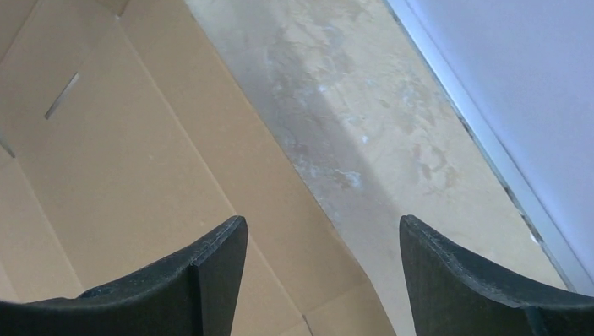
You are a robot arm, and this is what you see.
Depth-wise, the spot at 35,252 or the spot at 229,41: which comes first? the spot at 35,252
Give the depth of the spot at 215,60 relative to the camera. 9.6 in
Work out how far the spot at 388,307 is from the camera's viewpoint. 13.4 in
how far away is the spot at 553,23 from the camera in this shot 11.2 in
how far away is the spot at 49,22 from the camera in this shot 12.7 in
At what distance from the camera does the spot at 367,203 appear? 14.7 in
